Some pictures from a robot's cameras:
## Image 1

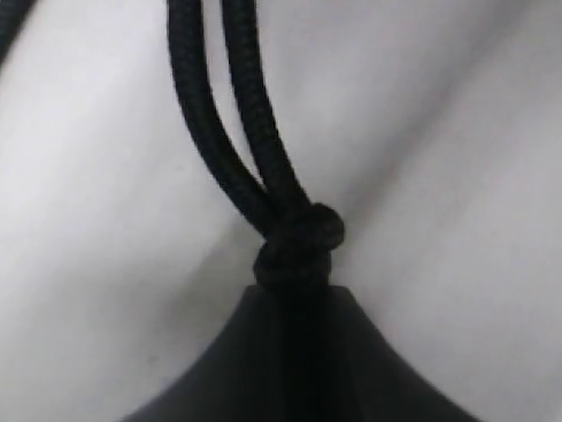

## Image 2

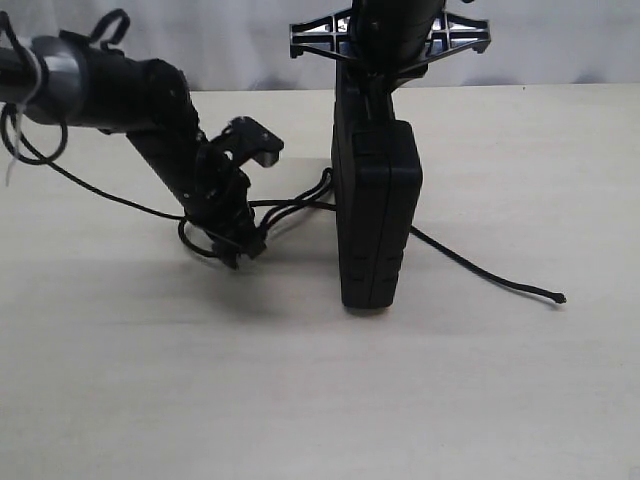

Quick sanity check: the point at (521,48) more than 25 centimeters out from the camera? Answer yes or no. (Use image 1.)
No
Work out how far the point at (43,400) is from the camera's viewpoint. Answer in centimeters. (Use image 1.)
Approximately 15 centimeters
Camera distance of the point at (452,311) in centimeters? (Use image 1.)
Approximately 16 centimeters
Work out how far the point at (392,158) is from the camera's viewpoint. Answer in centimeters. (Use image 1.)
Approximately 15 centimeters
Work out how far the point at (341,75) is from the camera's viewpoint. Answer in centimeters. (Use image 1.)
Approximately 15 centimeters
